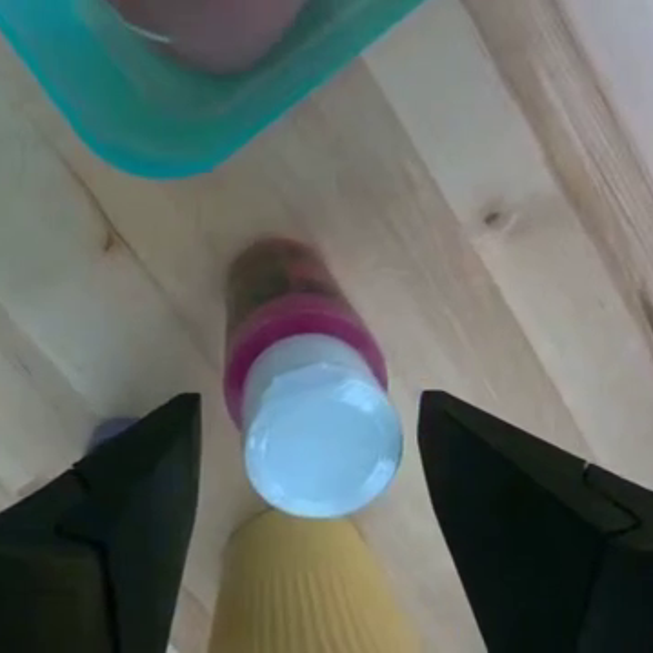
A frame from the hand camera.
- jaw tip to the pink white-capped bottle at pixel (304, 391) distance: 1.6 centimetres
